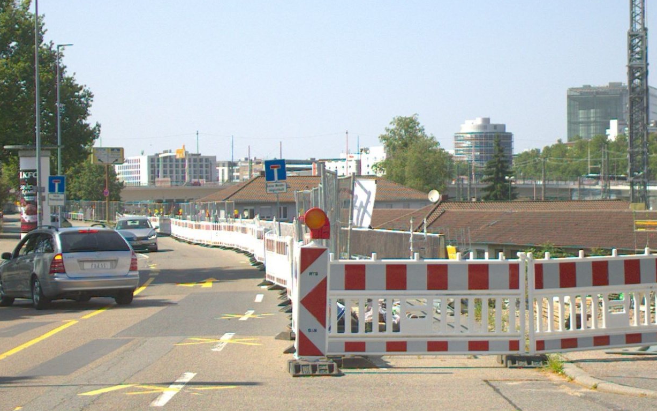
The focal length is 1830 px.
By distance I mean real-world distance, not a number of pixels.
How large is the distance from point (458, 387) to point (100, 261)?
15.5 m

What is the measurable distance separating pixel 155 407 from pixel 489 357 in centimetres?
545

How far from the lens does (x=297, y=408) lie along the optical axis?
14134 mm

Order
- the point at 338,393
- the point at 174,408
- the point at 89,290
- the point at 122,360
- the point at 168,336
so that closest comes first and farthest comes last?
1. the point at 174,408
2. the point at 338,393
3. the point at 122,360
4. the point at 168,336
5. the point at 89,290

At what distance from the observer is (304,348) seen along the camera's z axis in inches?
775

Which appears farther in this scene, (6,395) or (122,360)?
(122,360)

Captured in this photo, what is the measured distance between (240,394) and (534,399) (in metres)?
2.43

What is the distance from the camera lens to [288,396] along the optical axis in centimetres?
1506

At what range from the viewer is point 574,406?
14.2 m

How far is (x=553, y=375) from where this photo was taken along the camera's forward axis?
675 inches

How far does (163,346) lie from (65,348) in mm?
1120

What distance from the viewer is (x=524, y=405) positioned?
14.4 meters

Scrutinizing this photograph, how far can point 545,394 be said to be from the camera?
601 inches

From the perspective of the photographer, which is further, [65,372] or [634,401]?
[65,372]

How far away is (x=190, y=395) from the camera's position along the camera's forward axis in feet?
49.9

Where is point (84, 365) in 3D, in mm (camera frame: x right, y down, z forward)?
(-2441, 1595, 18400)

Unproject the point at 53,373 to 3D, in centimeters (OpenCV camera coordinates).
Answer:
(-266, 161, 1774)

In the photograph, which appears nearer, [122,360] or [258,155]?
[122,360]

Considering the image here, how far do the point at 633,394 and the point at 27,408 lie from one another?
4.90m

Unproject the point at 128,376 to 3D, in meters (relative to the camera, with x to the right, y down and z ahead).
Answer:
(-1.84, 1.56, 16.85)

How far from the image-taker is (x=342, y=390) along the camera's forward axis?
613 inches

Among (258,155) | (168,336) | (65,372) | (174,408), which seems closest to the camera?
(174,408)

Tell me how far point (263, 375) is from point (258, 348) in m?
3.49
